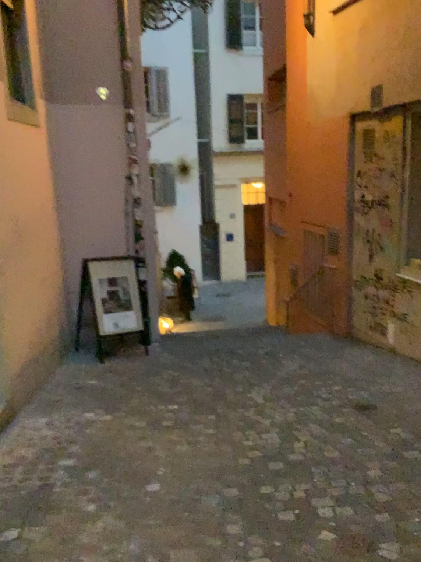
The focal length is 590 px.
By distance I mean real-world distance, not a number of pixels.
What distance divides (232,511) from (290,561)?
0.54m

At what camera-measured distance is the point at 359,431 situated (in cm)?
397

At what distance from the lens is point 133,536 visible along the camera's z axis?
107 inches

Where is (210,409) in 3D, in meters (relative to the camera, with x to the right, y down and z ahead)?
(0.00, 1.02, 4.66)

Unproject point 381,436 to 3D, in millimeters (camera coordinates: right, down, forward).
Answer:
(1126, 1025, 3837)

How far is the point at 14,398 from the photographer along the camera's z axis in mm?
4551

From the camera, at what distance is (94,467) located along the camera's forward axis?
359cm

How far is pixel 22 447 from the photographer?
3.95 m

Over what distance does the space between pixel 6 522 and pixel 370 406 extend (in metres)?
2.74

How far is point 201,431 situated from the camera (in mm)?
4188

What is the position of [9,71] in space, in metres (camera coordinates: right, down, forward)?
(-1.62, -1.67, 4.78)

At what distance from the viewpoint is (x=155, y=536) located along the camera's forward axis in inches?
107

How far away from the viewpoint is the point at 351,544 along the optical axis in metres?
2.54

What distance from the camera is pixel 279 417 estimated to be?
14.4 feet
